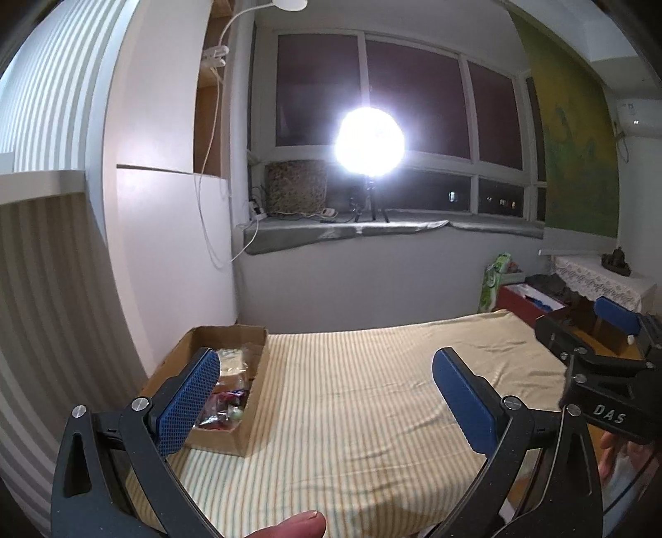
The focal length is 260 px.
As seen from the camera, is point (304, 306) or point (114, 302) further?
point (304, 306)

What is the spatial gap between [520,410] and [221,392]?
0.37 metres

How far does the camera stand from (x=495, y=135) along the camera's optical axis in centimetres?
150.2

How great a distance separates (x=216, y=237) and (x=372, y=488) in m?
0.73

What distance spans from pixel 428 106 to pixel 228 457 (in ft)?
6.80

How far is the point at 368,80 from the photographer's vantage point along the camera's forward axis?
1.35m

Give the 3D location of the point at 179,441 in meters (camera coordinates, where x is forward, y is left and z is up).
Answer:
(0.064, 0.052, -0.059)

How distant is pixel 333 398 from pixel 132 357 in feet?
1.05

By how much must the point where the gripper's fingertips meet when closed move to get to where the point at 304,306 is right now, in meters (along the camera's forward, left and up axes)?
(0.849, 0.085, -0.084)

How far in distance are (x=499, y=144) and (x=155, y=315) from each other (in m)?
2.37

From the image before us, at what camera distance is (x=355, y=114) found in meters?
0.84

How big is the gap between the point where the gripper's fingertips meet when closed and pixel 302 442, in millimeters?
238

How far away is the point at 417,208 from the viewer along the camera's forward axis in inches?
65.12

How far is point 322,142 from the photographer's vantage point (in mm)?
1465

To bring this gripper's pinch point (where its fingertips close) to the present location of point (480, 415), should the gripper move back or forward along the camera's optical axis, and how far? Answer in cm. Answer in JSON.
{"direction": "back", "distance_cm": 6.7}

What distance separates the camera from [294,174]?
1.46 m

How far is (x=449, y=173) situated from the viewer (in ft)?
5.22

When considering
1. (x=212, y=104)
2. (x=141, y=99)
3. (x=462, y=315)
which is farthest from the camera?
(x=462, y=315)

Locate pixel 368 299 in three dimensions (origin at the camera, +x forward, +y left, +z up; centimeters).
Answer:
(99.4, -16.5, -9.7)

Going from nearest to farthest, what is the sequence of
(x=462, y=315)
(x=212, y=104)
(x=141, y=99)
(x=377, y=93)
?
(x=141, y=99)
(x=212, y=104)
(x=462, y=315)
(x=377, y=93)

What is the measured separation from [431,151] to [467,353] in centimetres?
158.3

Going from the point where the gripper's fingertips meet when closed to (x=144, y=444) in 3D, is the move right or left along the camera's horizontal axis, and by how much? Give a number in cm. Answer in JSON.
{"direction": "left", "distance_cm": 5.0}

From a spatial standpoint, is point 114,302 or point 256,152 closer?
point 114,302

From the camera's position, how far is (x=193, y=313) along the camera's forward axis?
53.7 centimetres

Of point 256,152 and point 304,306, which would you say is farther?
point 256,152

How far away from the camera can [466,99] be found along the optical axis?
4.640 feet

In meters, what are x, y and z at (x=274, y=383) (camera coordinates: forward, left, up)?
(0.398, 0.088, -0.182)
